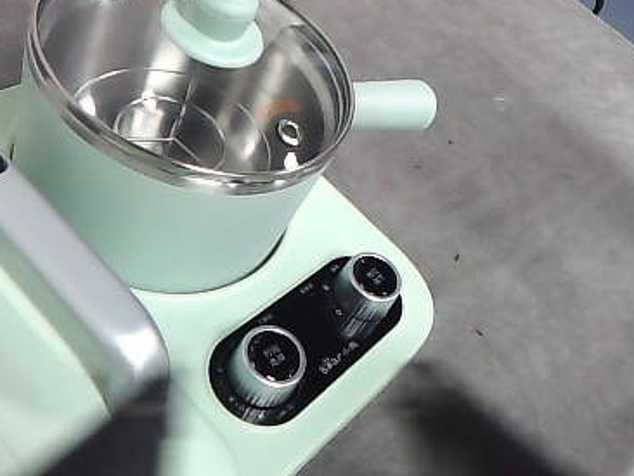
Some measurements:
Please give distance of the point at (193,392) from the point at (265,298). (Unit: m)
about 0.070 meters

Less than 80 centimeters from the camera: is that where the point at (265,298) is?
yes

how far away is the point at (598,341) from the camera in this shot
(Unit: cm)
about 57.6 centimeters

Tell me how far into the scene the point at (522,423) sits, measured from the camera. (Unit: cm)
about 50.4 centimeters

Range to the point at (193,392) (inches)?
about 14.3 inches

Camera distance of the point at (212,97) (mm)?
about 382 millimeters

